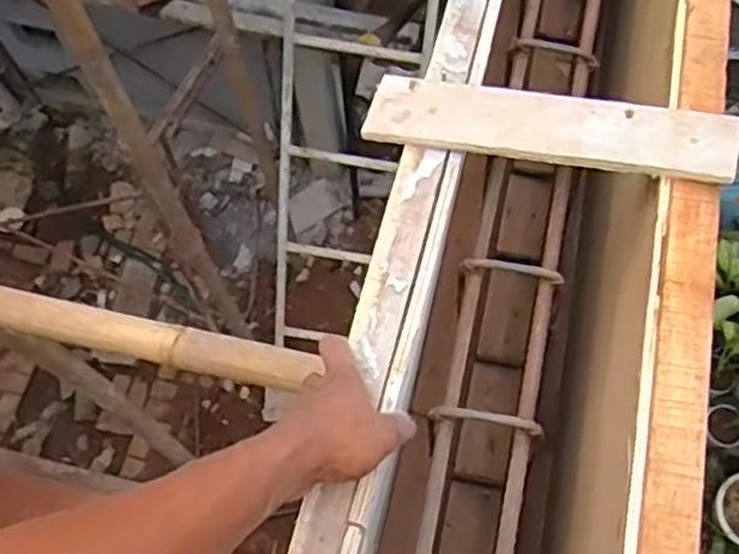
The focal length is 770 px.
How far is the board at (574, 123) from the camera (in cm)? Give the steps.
Endpoints: (370, 106), (738, 151)
True size: about 32.2 cm
Size in the image = sqrt((738 - 370)^2 + (151 - 106)^2) = 371 px
Depth = focal length * true size / size in the image = 770 * 32.2 / 371 = 66.8 cm
